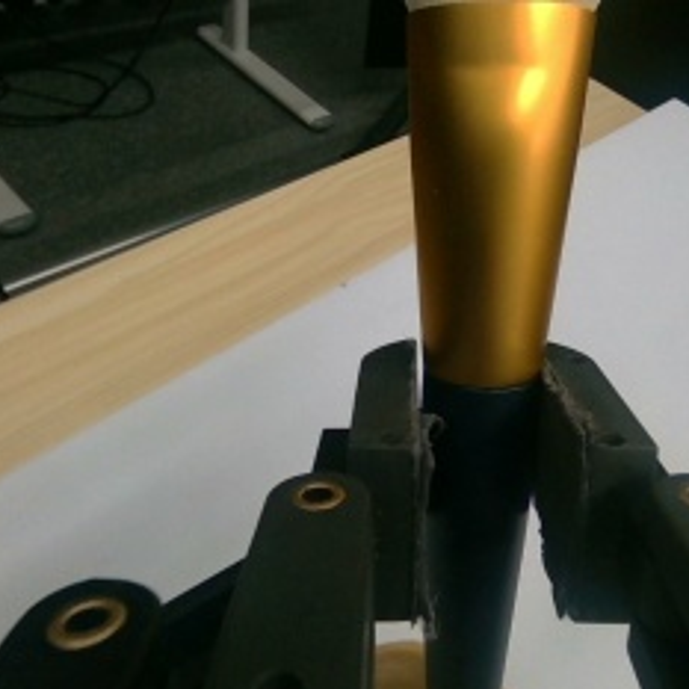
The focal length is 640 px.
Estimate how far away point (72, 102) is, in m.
1.441
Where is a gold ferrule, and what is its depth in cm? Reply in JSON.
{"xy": [498, 51], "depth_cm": 7.2}
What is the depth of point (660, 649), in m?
0.068
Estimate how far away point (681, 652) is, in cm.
6.4
